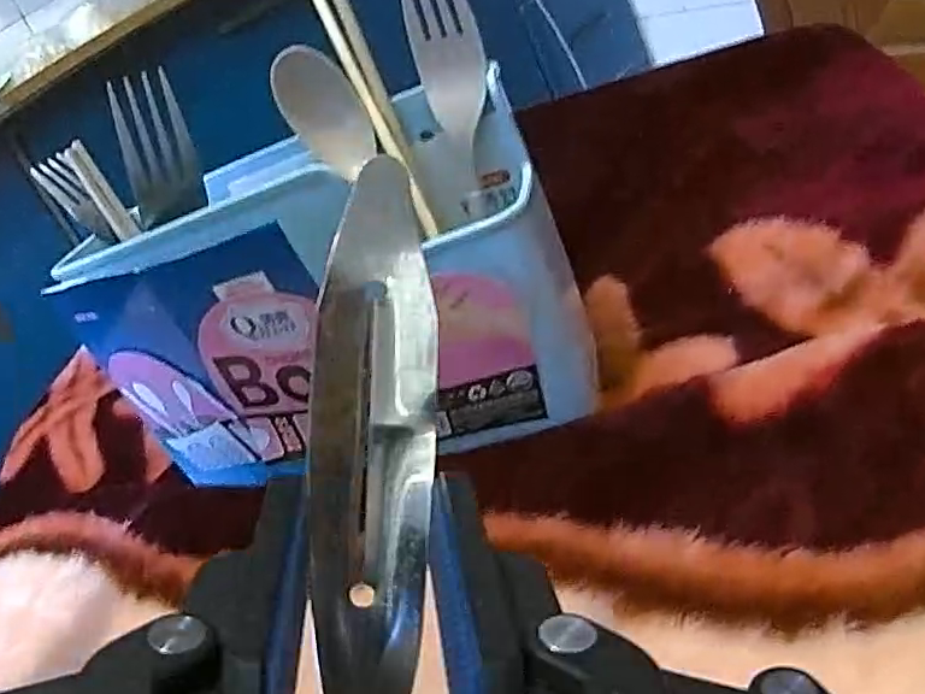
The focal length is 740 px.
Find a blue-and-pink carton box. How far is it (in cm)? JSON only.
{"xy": [253, 333], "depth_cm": 24.5}
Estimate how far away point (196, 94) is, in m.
0.869
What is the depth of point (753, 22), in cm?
128.6
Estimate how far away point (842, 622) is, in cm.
13.8
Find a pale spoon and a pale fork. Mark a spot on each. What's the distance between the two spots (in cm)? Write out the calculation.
Pale spoon: at (320, 112), depth ~ 27.1 cm
Pale fork: at (443, 62), depth ~ 25.2 cm
Gap across the image ~ 4.7 cm
Depth gap = 27.1 - 25.2 = 1.9 cm
Distance = sqrt(gap across the image**2 + depth gap**2) = sqrt(4.7**2 + 1.9**2) = 5.1 cm
